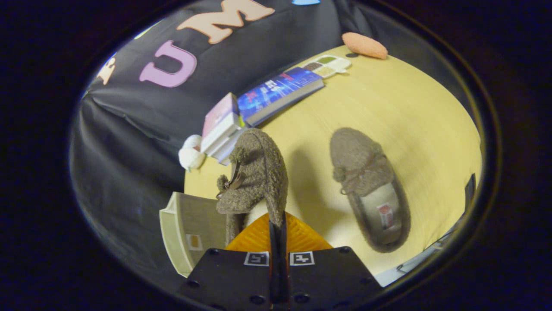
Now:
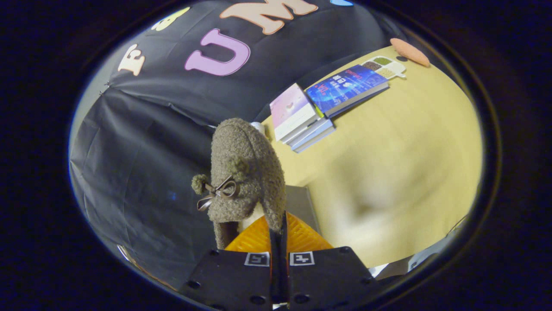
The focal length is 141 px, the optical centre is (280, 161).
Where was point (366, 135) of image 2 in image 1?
[289, 142]
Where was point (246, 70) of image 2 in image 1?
[192, 80]
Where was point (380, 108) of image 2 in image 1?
[310, 110]
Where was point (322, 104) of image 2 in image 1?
[245, 112]
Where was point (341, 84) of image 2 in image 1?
[270, 89]
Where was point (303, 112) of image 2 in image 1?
[225, 122]
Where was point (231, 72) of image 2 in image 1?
[178, 84]
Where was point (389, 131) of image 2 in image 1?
[316, 134]
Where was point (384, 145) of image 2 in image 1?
[309, 151]
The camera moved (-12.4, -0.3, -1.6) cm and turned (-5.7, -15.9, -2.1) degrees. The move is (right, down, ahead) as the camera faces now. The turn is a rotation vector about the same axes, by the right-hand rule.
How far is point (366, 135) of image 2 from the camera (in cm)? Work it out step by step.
In image 1: (289, 142)
Lens distortion: too large to triangulate
Depth ≈ 34.1 cm
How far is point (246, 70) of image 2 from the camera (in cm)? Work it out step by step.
In image 1: (192, 80)
Lens distortion: too large to triangulate
Depth ≈ 60.7 cm
